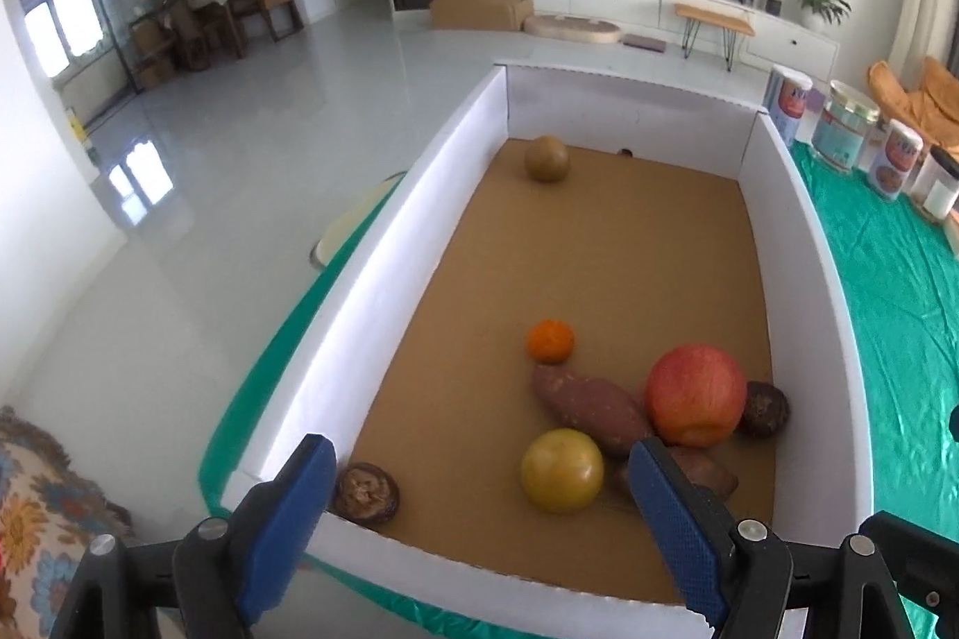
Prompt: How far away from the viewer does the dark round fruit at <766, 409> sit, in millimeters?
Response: 231 mm

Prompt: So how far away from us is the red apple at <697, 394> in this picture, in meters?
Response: 0.213 m

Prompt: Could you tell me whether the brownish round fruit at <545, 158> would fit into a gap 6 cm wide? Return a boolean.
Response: true

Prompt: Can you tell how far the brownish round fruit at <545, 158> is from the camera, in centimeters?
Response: 39.0 cm

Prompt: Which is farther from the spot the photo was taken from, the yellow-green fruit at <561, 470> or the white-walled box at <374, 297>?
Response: the white-walled box

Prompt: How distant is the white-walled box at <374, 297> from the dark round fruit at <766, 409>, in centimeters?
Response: 26.0 cm

